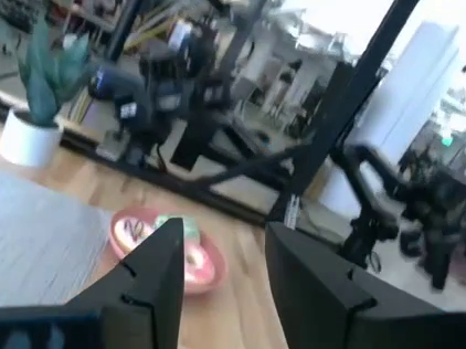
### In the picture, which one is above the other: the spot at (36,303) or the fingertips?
The fingertips.

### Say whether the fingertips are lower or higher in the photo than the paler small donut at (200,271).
Higher.

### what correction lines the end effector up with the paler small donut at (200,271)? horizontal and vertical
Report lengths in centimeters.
0.7 centimeters left; 25.8 centimeters down.

